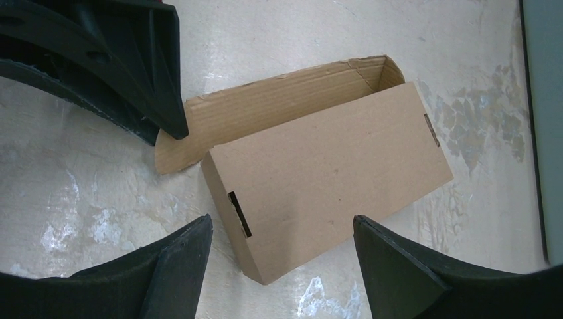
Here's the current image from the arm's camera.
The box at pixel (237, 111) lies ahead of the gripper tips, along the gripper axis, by 9.6 cm.
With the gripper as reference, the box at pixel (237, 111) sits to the left.
